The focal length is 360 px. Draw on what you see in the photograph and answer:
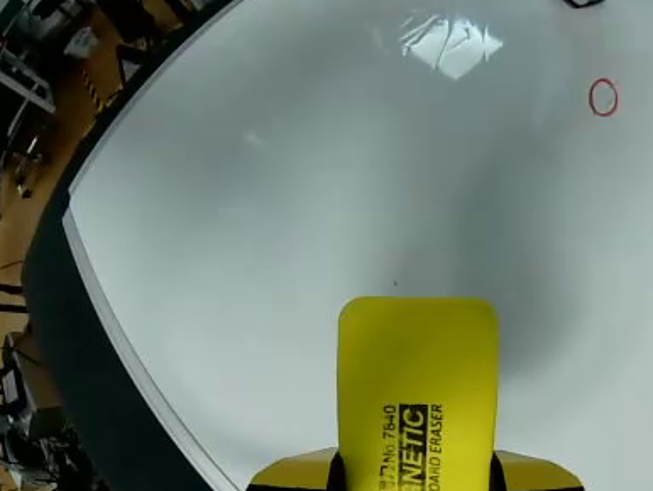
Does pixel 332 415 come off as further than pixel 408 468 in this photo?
Yes

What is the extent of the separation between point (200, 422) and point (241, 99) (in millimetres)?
219

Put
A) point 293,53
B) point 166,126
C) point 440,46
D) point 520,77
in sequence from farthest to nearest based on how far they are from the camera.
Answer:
1. point 166,126
2. point 293,53
3. point 440,46
4. point 520,77

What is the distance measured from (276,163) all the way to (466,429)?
0.184 m

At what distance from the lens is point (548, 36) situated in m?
0.188

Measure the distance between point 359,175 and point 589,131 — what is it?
14.3cm

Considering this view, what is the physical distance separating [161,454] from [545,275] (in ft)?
0.892

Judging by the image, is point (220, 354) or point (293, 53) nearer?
point (220, 354)

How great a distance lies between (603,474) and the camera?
0.391 feet

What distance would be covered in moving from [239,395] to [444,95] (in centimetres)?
21.5

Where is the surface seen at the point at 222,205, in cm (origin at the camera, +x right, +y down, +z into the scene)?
(-6.8, -2.7, 22.5)

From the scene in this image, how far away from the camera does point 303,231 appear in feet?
0.664

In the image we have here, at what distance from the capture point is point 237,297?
20.6 cm

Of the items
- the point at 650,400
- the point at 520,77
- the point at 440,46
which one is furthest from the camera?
the point at 440,46

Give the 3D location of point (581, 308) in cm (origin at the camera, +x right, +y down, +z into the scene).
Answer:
(12.9, 3.0, 14.7)

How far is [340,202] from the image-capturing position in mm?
200

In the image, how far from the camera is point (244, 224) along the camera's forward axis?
21.6 cm

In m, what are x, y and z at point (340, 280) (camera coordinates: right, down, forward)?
(0.008, 0.018, 0.189)

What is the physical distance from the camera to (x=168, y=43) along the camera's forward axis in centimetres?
30.7

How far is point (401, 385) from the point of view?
0.089 meters

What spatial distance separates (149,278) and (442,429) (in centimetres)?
22.0

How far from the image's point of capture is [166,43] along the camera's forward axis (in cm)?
30.9
